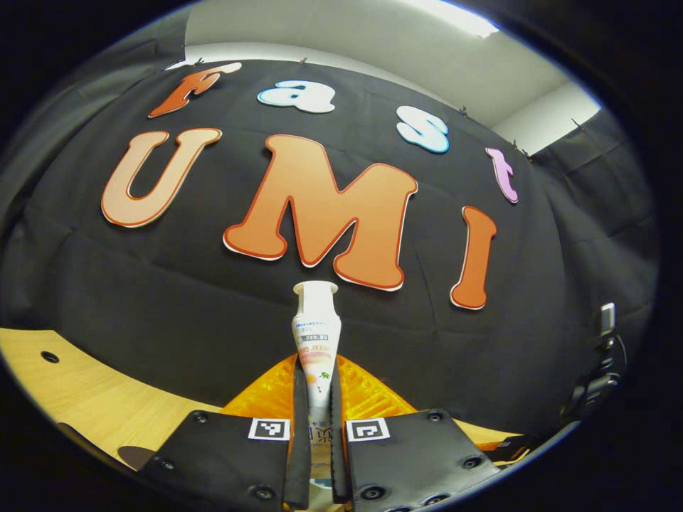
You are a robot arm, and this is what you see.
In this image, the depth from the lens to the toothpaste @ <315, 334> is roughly 12.7 cm.
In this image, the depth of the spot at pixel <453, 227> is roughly 56.9 cm.
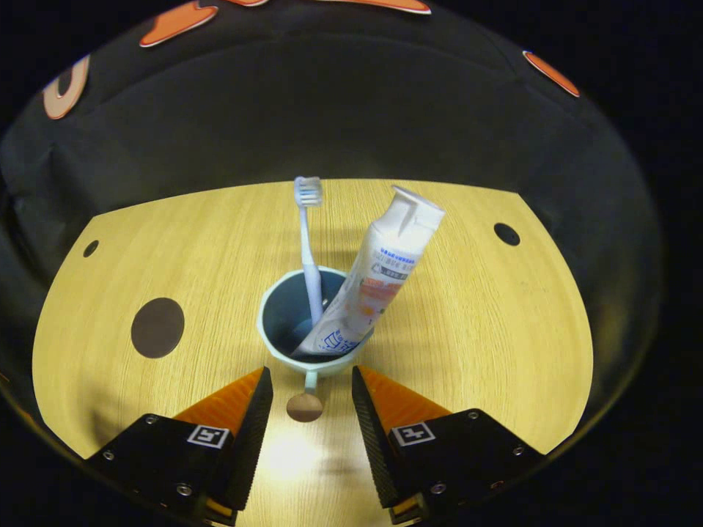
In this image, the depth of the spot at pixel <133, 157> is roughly 26.5 cm.
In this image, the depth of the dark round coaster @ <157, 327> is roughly 21.2 cm.
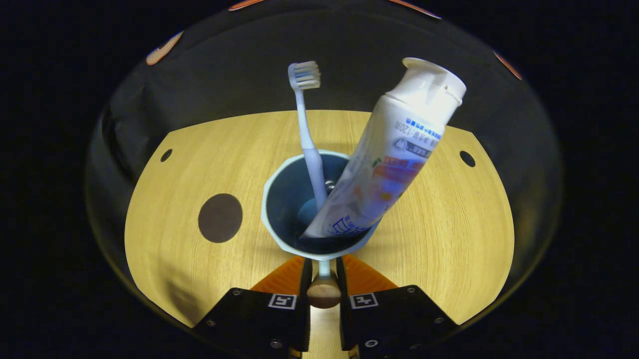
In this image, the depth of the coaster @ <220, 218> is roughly 21.5 cm.
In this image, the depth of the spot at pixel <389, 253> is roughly 17.5 cm.
